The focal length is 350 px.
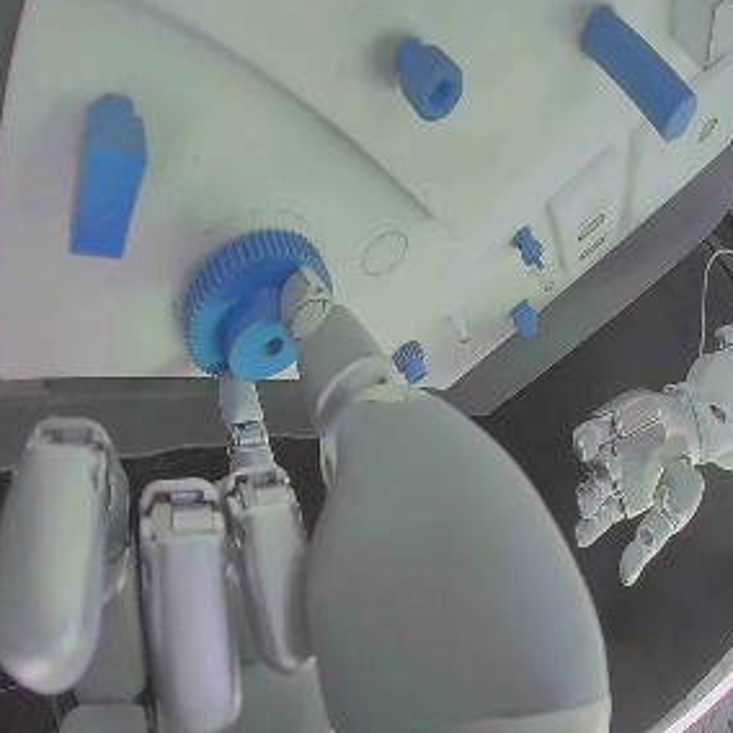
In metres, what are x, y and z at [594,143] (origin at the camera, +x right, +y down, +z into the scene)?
(0.123, -0.101, 0.157)

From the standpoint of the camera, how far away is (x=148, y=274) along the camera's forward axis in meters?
0.100

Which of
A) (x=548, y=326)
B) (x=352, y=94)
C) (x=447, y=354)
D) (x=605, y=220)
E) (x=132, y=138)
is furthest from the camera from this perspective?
(x=548, y=326)

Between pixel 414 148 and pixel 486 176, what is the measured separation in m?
0.043

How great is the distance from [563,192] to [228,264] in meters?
0.182

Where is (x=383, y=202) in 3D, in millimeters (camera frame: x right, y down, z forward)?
(7, -52, 133)

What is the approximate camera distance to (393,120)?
93 mm

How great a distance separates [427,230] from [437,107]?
85mm

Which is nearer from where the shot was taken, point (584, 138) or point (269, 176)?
point (269, 176)

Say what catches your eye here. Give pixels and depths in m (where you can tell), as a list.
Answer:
- blue toothed gear (246,305): 0.118 m
- blue block (107,174): 0.049 m
- blue bar (638,70)

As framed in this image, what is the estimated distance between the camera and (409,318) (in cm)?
22.1

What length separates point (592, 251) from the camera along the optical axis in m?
0.254

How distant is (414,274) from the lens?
0.186 metres

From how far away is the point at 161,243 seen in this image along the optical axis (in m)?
0.095

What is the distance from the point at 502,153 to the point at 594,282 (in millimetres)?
316

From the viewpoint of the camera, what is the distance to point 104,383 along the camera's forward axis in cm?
12.9

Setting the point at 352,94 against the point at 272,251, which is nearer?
the point at 352,94

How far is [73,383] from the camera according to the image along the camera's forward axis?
0.117 metres
